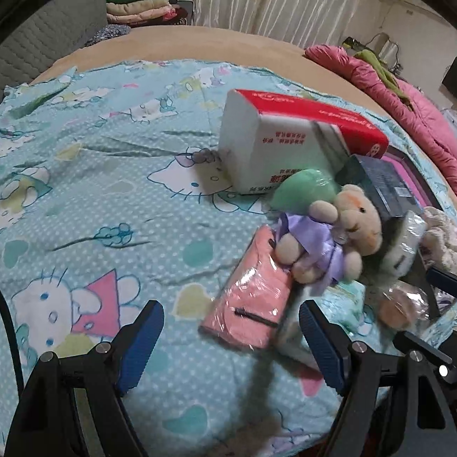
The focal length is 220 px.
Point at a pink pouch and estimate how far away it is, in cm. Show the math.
Position in the image: (257, 289)
Opposite edges: (231, 274), (284, 306)
Size in the image = √((284 - 231)² + (306 - 274)²) = 62 px
Real size ≈ 4.2 cm
Depth = focal length · real size / size in the image = 220 · 4.2 / 62 = 14.9 cm
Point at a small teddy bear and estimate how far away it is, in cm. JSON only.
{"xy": [351, 224], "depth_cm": 14.1}
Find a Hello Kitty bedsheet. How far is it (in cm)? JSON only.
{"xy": [95, 202], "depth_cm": 15.3}
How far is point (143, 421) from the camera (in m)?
0.09
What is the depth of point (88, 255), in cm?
13.0
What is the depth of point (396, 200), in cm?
15.7
